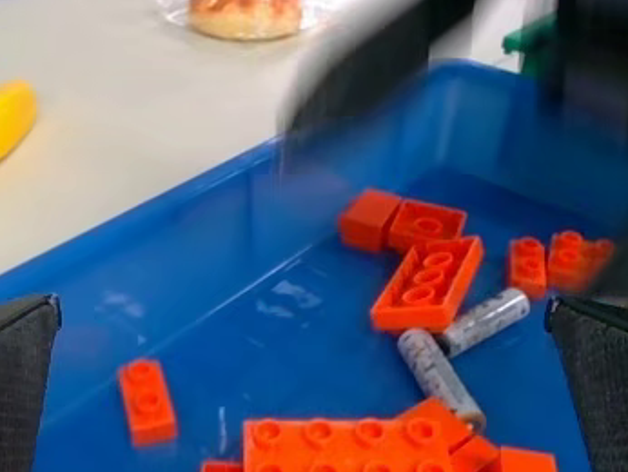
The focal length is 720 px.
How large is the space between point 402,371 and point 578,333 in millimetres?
169

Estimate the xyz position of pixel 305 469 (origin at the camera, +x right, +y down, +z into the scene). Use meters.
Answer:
(-0.002, 0.065, 0.196)

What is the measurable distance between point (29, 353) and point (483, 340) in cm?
22.5

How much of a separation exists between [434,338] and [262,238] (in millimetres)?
79

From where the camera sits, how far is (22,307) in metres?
0.087

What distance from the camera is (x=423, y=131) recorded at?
14.87 inches

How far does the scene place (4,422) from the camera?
7.5 cm

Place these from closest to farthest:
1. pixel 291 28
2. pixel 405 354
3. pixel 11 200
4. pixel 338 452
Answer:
pixel 338 452
pixel 405 354
pixel 11 200
pixel 291 28

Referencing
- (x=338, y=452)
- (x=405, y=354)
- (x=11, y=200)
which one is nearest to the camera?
(x=338, y=452)

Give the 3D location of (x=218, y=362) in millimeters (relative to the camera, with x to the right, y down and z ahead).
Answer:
(-35, 47, 260)

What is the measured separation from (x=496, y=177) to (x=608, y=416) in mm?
301

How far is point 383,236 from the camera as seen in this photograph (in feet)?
1.058

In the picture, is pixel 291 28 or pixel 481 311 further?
pixel 291 28

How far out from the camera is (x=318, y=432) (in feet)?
0.677

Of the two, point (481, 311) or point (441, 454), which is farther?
point (481, 311)

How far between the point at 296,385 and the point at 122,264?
0.249 feet

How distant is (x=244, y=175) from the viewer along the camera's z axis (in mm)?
272

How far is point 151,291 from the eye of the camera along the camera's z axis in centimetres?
24.8

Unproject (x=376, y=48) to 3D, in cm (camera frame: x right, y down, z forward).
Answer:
(1.5, -4.6, 17.9)

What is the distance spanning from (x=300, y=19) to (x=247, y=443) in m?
0.469

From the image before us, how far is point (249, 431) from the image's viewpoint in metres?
0.205

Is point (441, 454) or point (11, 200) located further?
point (11, 200)

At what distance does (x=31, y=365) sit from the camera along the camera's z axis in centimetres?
8.5
